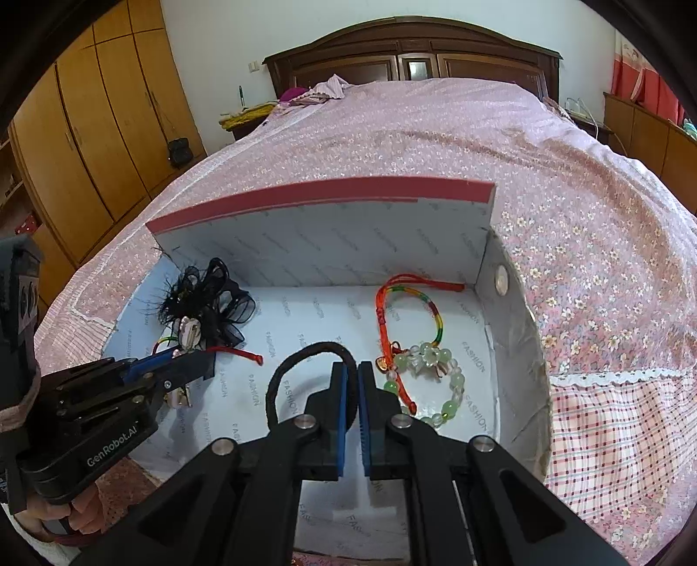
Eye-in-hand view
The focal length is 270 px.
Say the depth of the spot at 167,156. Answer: Around 156.0 cm.
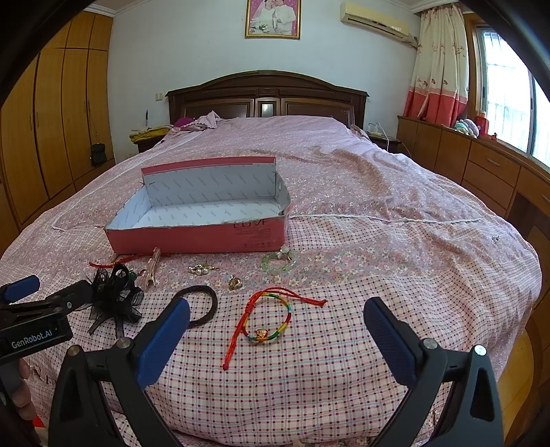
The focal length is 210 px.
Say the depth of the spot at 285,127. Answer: Around 143.3 cm.
